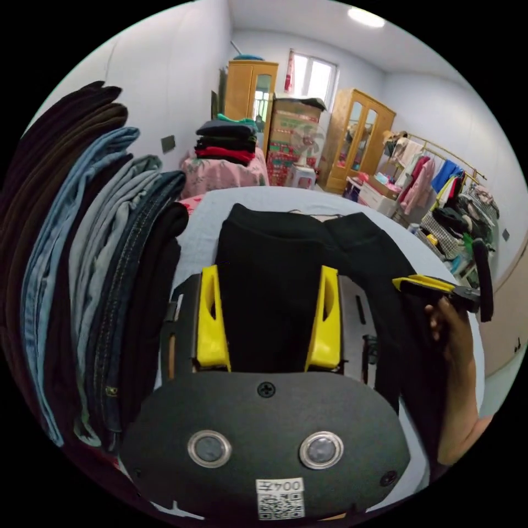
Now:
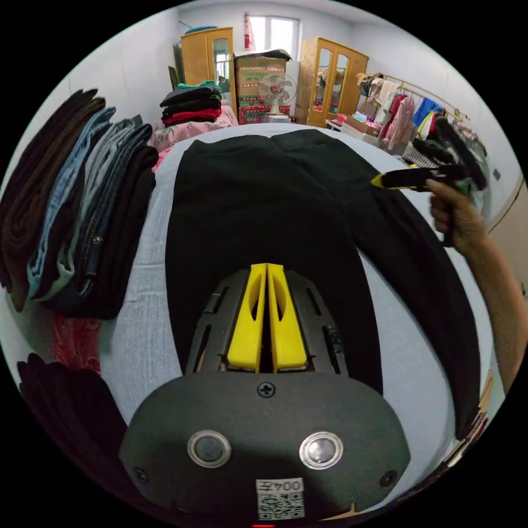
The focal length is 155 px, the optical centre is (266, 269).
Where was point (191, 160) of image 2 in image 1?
[233, 237]
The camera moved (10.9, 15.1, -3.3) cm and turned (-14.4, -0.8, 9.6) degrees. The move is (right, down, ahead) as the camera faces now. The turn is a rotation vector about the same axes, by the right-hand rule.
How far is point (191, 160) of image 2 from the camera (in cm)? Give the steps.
Match in image 1: (233, 237)
Lens distortion: too large to triangulate
Estimated depth ≈ 29.4 cm
